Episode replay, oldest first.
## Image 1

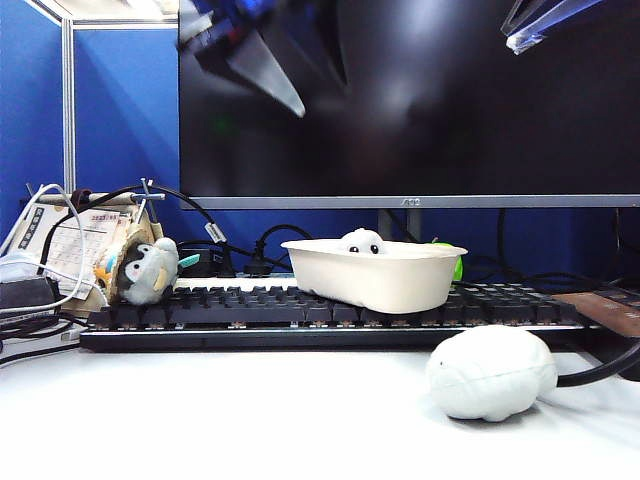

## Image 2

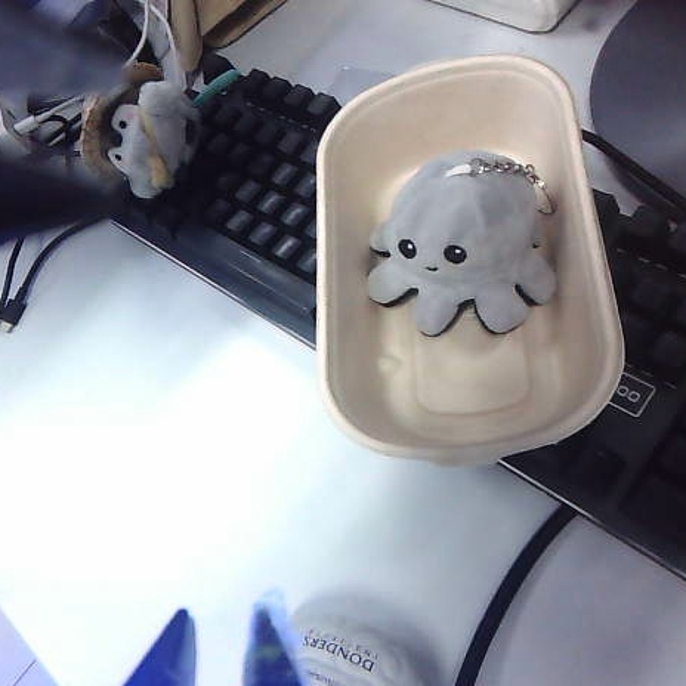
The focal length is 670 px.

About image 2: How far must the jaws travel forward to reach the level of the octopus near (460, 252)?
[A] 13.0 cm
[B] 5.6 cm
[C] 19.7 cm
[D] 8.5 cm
C
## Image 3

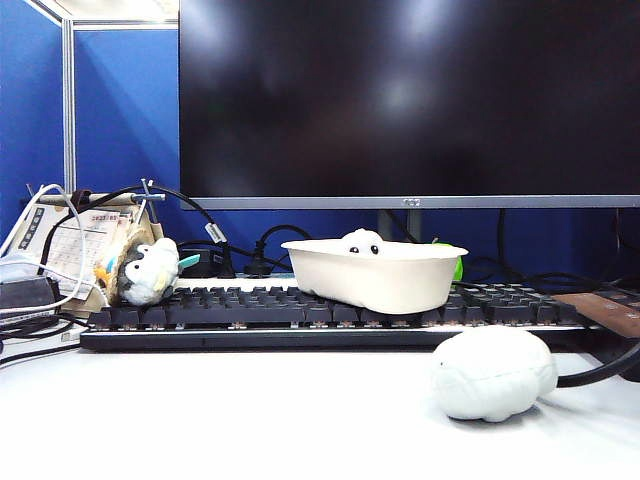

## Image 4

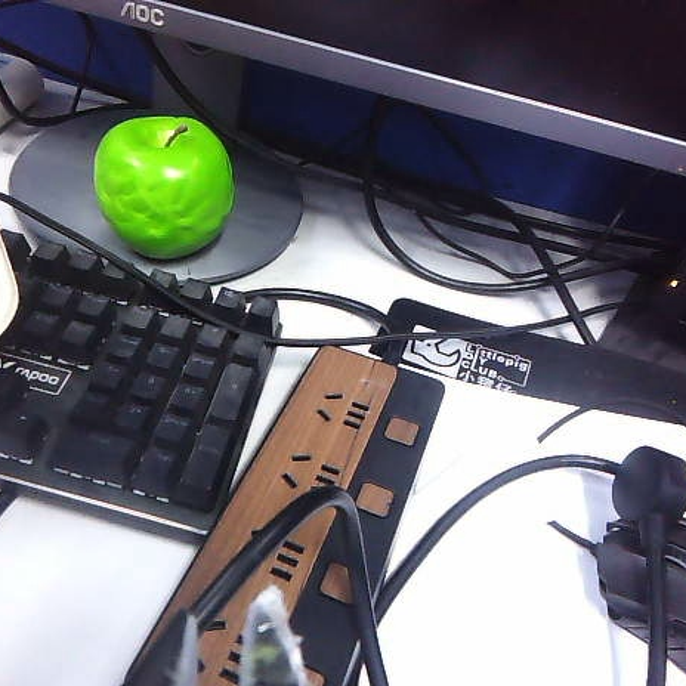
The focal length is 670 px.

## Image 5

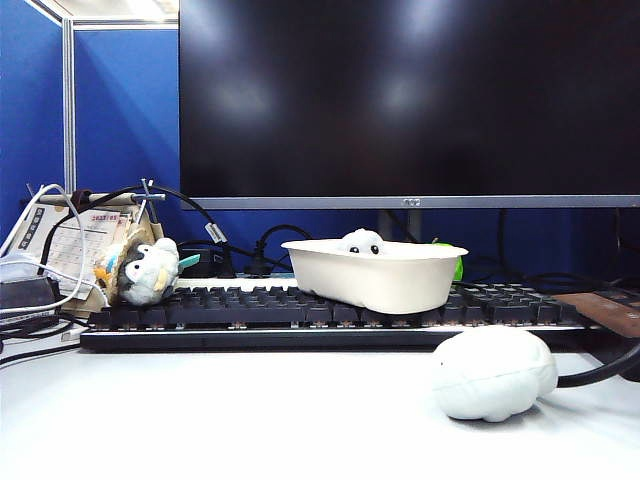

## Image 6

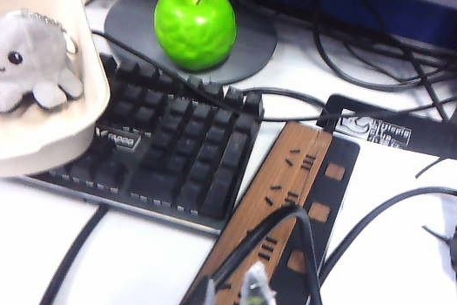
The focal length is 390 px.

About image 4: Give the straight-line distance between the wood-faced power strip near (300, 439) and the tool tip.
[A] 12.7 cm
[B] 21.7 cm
B
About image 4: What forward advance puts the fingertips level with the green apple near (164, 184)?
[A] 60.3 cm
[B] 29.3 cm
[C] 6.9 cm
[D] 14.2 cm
B
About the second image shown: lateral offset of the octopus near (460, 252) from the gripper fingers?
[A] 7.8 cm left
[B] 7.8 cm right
B
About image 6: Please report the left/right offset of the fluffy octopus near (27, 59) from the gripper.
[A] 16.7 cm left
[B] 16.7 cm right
A
